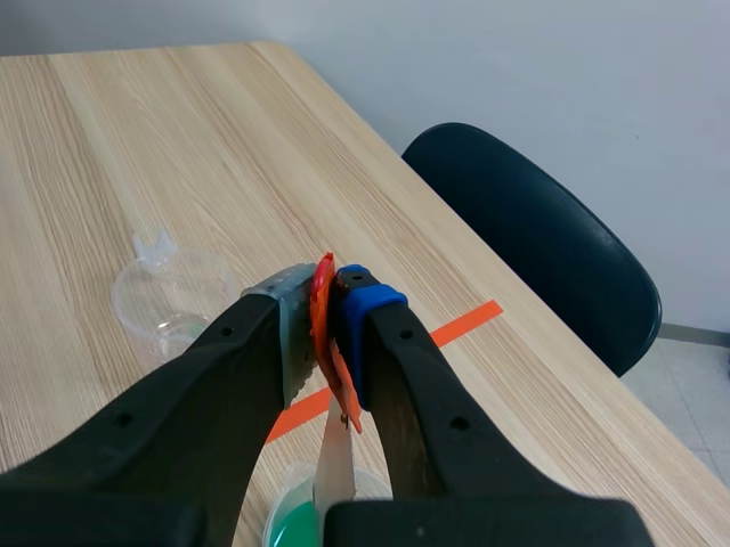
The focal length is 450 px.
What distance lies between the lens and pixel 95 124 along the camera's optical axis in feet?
1.899

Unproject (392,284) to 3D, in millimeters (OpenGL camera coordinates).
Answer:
(24, -16, -527)

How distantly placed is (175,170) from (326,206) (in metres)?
0.196

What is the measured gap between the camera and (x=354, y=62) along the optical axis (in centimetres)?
86.4

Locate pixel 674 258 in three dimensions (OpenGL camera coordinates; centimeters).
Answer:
(87.6, 3.8, -127.9)

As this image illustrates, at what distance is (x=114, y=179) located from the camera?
0.527m

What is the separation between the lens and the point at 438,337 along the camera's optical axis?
49.3 cm

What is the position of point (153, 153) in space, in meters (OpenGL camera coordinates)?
(-0.282, 0.152, -0.571)

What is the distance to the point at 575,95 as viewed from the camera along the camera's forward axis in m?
0.910

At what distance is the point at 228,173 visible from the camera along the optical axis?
1.903ft

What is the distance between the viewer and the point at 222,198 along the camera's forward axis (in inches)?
21.61

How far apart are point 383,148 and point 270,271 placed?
308mm

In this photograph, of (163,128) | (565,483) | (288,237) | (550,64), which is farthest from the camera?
(550,64)

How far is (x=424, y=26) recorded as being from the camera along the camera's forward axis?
81.5cm

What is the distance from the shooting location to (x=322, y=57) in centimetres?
85.7

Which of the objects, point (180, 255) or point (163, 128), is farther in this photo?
point (163, 128)

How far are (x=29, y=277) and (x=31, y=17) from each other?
66.2 centimetres

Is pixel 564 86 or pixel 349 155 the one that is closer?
pixel 349 155

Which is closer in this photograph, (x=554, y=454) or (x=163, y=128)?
(x=554, y=454)

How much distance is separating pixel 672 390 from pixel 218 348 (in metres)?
1.751

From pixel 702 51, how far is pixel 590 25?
0.761 ft

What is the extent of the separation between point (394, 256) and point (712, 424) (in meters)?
1.444

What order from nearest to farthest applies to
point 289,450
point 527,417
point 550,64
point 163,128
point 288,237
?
1. point 289,450
2. point 527,417
3. point 288,237
4. point 163,128
5. point 550,64
